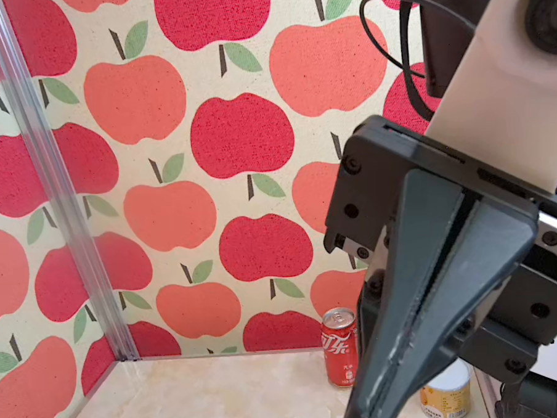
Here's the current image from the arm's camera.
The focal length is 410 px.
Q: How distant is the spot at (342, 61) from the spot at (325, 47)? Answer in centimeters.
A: 3.3 cm.
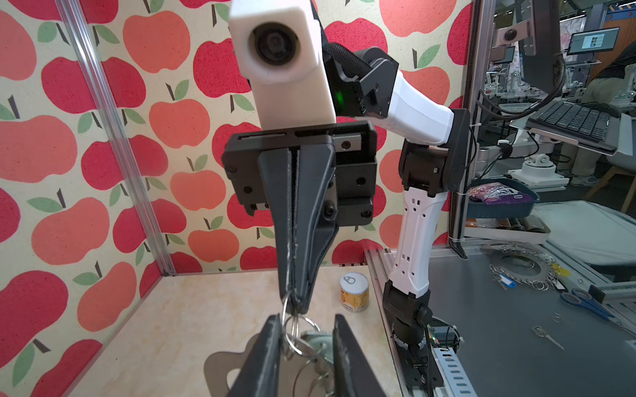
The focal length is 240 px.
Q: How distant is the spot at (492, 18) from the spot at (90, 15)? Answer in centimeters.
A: 104.2 cm.
